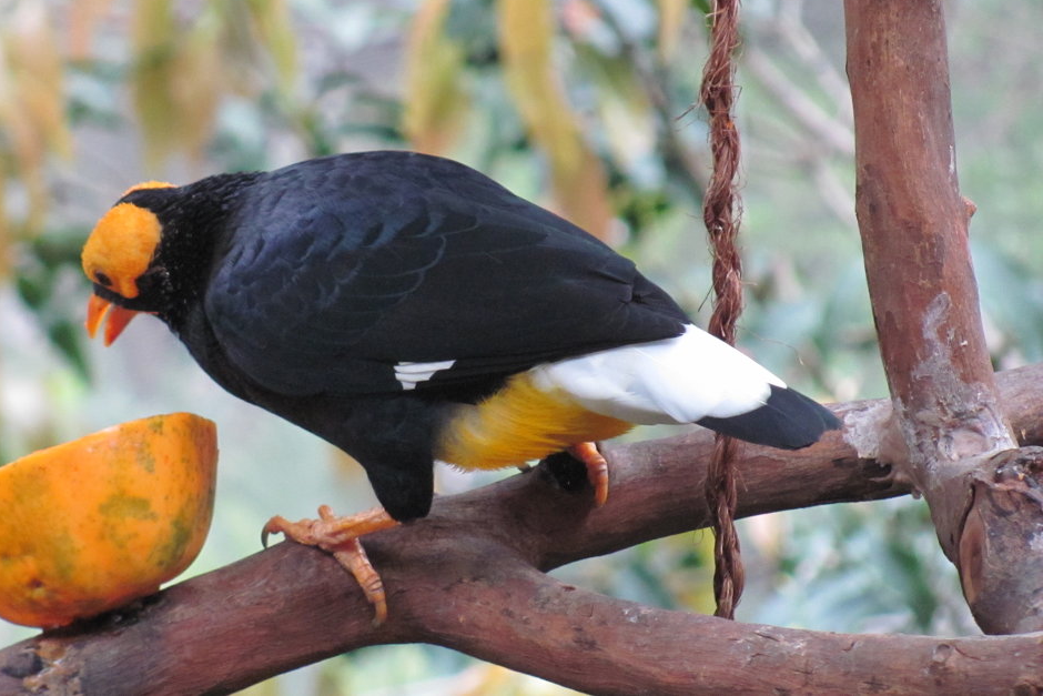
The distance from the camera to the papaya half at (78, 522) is 548 mm.
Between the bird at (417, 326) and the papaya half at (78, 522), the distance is 117 mm.
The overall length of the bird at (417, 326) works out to 237 mm.
